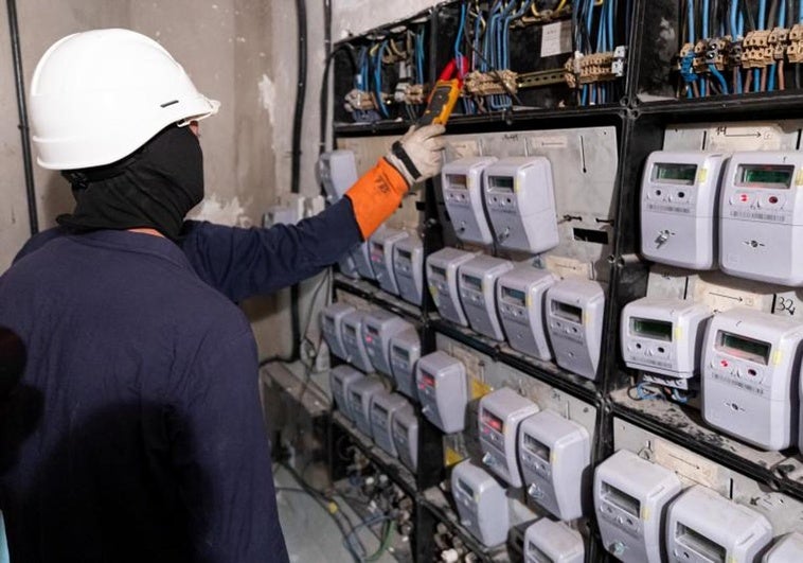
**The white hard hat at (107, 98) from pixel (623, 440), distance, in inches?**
39.8

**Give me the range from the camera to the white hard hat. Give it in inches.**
44.4

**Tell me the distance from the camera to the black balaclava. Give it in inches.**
44.7

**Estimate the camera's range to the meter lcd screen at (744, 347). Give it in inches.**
45.5

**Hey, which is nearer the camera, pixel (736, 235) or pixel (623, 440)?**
pixel (736, 235)

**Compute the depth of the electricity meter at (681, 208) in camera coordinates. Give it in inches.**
47.2

